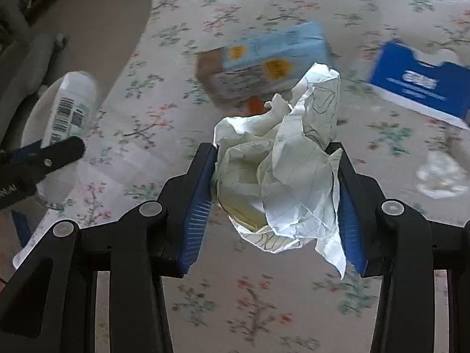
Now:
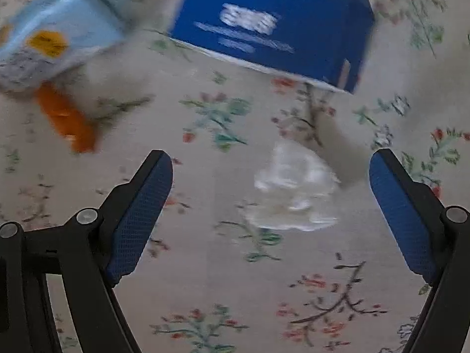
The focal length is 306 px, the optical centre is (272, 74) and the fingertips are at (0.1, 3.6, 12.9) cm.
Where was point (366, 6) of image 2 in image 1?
out of view
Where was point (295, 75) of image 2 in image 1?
[446, 114]
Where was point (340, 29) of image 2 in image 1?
out of view
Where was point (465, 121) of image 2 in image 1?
out of view
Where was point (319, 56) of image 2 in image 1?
[458, 105]
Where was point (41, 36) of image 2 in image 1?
[275, 62]
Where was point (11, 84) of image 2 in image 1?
[226, 90]
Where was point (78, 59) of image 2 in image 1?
[288, 86]
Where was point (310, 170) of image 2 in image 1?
[451, 166]
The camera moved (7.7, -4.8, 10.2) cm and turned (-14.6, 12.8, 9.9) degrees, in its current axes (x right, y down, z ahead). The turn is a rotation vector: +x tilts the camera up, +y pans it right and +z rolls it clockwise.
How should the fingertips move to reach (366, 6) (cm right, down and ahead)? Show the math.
Same point in image 1: out of view, so can't triangulate
Depth: about 15.6 cm
Right of the camera: about 5.1 cm
Down from the camera: about -3.6 cm
Offset = (right, down, depth) - fingertips = (5.1, -3.6, 15.6) - (0.1, 3.6, 12.9) = (5.0, -7.2, 2.7) cm
Is that point where the fingertips would close? no
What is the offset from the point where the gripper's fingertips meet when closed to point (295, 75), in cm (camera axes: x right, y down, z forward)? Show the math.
Same point in image 1: (446, 114)
Lens distortion: too large to triangulate
Depth: about 14.5 cm
Right of the camera = (x - centre x) * depth / focal length = (295 - 272) * 14.5 / 306 = 1.1 cm
Down from the camera = (y - centre y) * depth / focal length = (75 - 74) * 14.5 / 306 = 0.0 cm
Offset = (right, down, depth) - fingertips = (1.1, 0.0, 14.5) - (0.1, 3.6, 12.9) = (1.0, -3.6, 1.6) cm
Is that point where the fingertips would close? no
